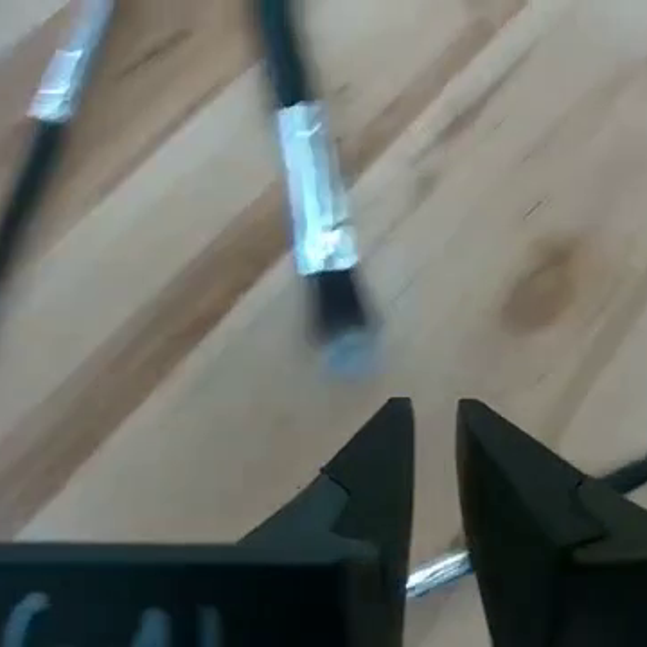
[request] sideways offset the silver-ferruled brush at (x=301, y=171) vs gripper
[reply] 36 millimetres left
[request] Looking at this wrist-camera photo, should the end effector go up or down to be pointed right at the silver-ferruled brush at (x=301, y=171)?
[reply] up
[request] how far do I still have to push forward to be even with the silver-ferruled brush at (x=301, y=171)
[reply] 74 millimetres
